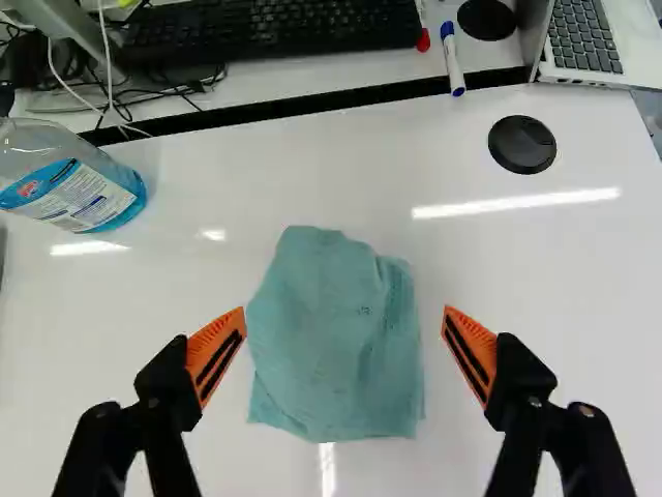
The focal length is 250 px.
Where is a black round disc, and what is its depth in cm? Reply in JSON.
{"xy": [522, 143], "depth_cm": 33.1}
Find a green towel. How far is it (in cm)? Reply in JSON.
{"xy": [336, 343], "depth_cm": 25.7}
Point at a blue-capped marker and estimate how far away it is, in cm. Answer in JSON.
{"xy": [453, 57], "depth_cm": 34.4}
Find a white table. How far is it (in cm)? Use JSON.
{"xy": [579, 300], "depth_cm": 29.0}
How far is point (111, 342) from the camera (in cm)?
30.6
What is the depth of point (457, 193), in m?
0.324
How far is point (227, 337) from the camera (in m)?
0.155
